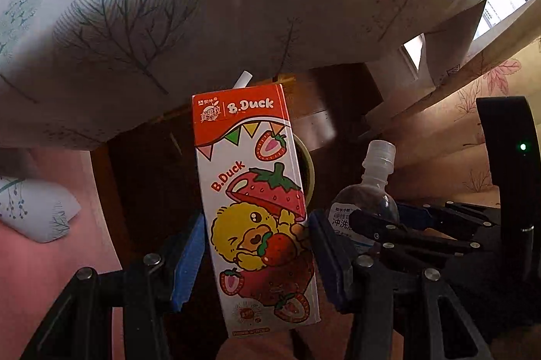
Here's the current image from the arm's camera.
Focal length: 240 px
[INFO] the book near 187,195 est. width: Not in the image.
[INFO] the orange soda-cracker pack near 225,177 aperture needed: No orange soda-cracker pack visible.
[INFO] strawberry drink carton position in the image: 256,202
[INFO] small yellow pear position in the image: Small yellow pear not visible.
